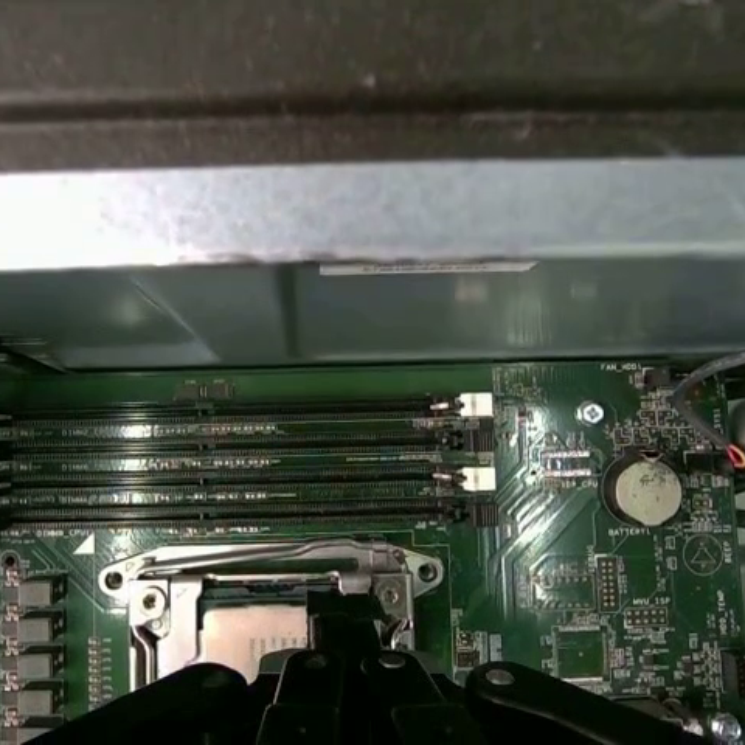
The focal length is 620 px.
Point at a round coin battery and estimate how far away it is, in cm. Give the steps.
Position in the image: (647, 489)
Edge pixels: (635, 523), (647, 451)
Span in pixels = √((647 − 635)² + (523 − 451)²) = 73 px
Actual span ≈ 2.2 cm
Depth = focal length × actual span / span in pixels = 620 × 2.2 / 73 = 18.7 cm
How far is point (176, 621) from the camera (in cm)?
17.7
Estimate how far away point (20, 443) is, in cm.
18.4
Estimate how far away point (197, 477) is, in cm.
18.5
